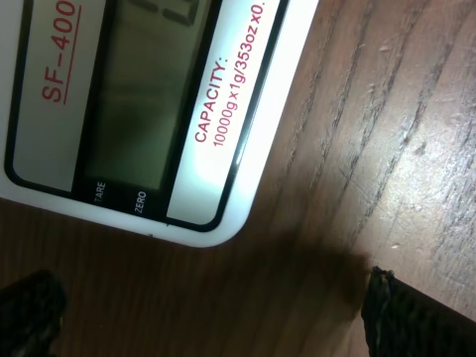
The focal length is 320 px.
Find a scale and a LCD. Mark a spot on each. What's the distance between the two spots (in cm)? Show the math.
Scale: at (89, 107), depth ≈ 7.7 cm
LCD: at (147, 74), depth ≈ 7.6 cm
Offset in the image plane ≈ 1.6 cm
Depth offset = 7.7 - 7.6 = 0.1 cm
Straight-line distance = √(offset in the image plane² + depth offset²) = √(1.6² + 0.1²) = 1.6 cm
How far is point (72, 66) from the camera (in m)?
0.074
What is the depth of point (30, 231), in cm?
10.9
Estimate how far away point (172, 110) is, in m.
0.078
